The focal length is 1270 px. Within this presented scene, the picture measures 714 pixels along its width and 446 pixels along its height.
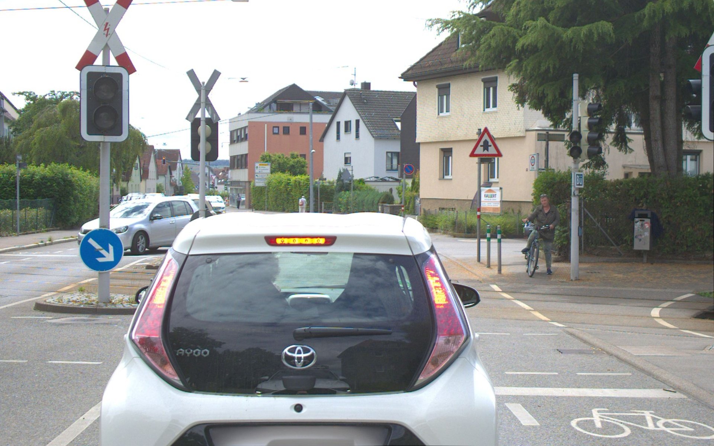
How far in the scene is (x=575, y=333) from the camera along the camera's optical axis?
16.3 meters

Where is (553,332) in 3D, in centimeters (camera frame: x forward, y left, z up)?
(1639, -256, -146)

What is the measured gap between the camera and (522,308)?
2008 centimetres

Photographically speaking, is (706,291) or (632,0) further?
(632,0)

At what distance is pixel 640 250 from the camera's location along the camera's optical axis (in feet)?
92.4

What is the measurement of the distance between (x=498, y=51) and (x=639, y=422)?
1870 centimetres

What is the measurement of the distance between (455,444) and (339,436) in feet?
1.46

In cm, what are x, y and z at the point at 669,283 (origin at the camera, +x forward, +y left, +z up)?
(2459, -607, -124)

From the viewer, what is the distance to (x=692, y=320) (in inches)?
741

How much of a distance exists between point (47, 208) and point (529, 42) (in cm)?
3087

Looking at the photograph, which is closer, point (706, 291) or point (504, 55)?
point (706, 291)

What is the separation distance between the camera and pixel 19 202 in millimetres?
53854

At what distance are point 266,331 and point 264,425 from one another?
1.19 ft

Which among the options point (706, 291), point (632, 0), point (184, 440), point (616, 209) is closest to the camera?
point (184, 440)

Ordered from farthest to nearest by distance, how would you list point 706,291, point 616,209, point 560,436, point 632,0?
point 616,209
point 632,0
point 706,291
point 560,436

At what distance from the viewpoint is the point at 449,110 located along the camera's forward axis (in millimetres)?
56555

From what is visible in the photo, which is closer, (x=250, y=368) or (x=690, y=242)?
(x=250, y=368)

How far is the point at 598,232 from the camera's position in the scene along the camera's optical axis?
28.7 meters

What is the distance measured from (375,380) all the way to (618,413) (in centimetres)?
516

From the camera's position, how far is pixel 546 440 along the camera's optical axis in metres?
8.34

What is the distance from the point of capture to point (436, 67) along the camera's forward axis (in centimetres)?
5704

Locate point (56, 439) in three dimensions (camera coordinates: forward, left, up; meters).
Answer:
(8.16, 1.91, -1.41)

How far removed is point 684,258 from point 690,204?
46.2 inches
